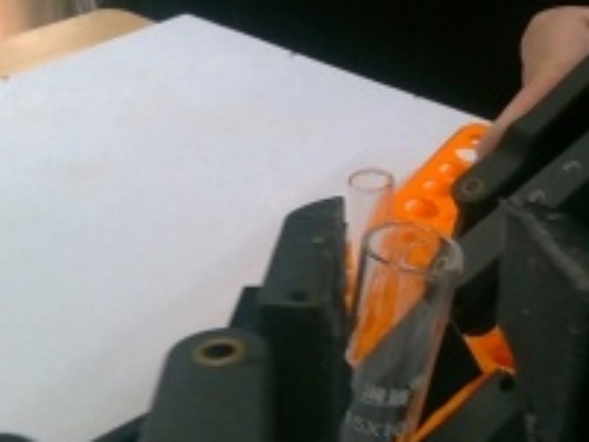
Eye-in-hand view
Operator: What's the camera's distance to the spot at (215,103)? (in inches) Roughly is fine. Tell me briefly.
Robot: Around 19 inches.
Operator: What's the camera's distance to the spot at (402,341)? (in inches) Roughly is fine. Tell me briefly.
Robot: Around 3 inches.
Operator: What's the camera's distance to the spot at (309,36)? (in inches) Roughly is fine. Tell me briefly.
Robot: Around 52 inches.
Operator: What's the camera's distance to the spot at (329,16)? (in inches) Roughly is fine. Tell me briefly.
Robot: Around 50 inches.
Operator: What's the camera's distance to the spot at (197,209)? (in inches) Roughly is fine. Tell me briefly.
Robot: Around 15 inches.
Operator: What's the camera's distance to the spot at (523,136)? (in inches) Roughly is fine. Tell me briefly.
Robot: Around 5 inches.
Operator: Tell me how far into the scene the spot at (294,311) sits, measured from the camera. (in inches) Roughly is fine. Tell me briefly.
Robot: Roughly 3 inches from the viewpoint.
